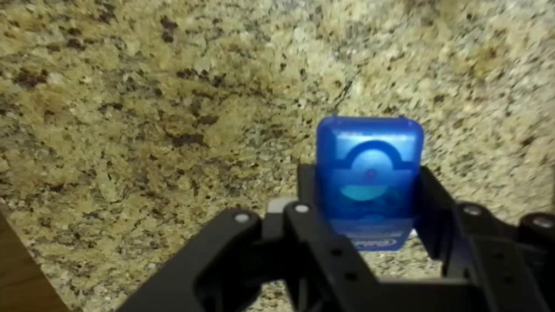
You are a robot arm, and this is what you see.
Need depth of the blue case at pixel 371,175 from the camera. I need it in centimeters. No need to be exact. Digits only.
15

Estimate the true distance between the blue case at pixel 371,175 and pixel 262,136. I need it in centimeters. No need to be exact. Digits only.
23

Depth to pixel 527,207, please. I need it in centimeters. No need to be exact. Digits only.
45

